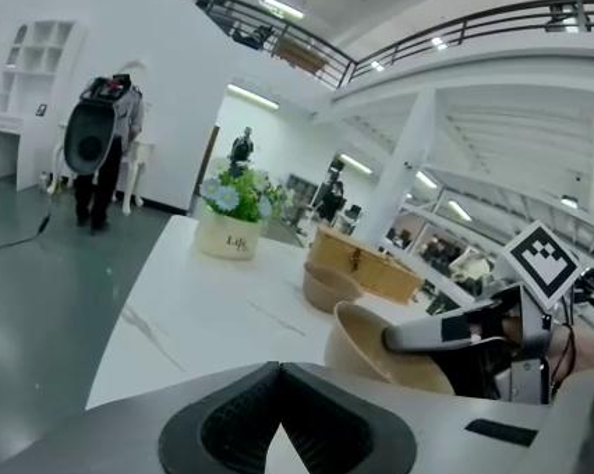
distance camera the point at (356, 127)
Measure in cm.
Around 395.9 cm.

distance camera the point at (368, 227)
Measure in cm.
Around 205.4 cm.

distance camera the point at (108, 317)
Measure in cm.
Around 72.9 cm.

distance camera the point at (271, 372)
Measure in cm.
Around 8.7 cm.

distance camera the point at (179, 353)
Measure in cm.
Around 14.8 cm.

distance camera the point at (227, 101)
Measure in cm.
Around 381.0 cm.

